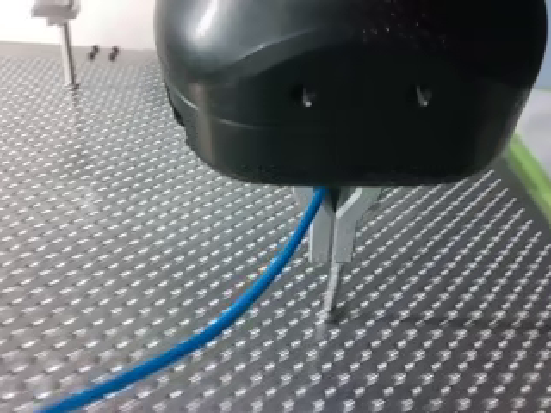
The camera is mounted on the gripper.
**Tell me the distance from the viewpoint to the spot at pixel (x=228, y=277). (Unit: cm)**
Somewhere near 42.7 centimeters.

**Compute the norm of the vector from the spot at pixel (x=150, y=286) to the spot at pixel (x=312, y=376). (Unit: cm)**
I'd say 14.4 centimeters.

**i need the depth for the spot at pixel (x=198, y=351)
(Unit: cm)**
That's 35.8 centimeters.

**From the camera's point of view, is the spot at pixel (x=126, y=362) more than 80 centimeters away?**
no

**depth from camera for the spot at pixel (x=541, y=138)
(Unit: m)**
Around 0.720 meters.

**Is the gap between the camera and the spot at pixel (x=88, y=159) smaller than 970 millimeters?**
yes

